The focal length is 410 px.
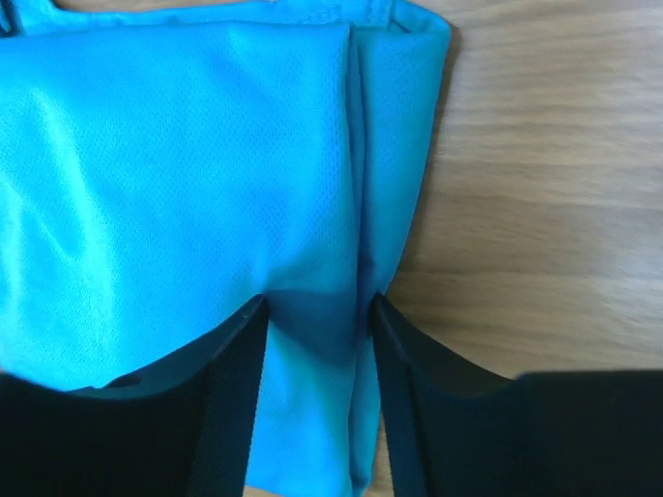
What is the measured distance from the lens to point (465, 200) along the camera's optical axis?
0.125 meters

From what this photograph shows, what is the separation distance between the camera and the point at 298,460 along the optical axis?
0.543ft

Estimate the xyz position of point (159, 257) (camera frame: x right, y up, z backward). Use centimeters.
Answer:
(-6.4, -0.2, -14.7)

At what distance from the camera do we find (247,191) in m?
0.128

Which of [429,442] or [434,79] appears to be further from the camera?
[434,79]

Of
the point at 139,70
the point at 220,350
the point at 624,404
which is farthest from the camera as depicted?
the point at 139,70

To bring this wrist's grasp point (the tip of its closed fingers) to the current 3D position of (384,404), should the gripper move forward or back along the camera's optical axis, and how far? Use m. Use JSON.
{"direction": "back", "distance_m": 0.029}

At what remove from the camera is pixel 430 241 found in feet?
0.440

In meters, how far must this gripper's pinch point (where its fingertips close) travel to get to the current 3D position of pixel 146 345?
0.074

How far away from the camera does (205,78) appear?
0.122m

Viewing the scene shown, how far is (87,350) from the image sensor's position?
0.590ft

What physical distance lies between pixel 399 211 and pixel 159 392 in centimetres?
8.4

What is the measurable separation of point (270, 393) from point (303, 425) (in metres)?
0.018

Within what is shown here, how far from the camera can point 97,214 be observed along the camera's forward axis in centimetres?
14.9

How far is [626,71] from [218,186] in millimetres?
116

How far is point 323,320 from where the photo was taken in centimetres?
13.6

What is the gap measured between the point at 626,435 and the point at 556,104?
0.326 ft

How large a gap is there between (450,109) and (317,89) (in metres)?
0.039

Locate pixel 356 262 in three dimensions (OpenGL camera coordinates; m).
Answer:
(0.007, -0.004, -0.129)

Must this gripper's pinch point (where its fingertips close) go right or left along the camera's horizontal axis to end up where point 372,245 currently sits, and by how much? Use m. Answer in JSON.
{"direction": "right", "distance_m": 0.018}

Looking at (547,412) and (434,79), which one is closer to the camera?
(547,412)

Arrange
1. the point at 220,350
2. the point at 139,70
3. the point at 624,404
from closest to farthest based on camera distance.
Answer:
the point at 624,404 < the point at 220,350 < the point at 139,70

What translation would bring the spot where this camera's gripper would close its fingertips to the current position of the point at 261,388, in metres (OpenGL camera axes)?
(-0.022, -0.033, -0.007)

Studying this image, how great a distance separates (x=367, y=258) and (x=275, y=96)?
56 mm

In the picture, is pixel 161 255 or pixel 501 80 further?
pixel 161 255

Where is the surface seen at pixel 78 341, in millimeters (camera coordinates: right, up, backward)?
(-115, -41, -181)

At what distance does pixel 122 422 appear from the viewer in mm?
50
